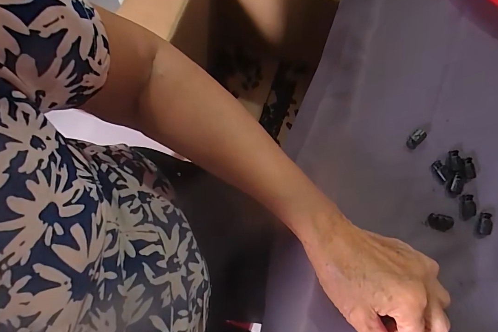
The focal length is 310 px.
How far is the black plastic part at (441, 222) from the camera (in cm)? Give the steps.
Edges: (426, 218), (453, 226)
Real size: about 2.6 cm
Size in pixels = sqrt((453 - 426)^2 + (226 - 218)^2) = 28 px
Distance = focal length * real size / size in pixels = 310 * 2.6 / 28 = 28.8 cm
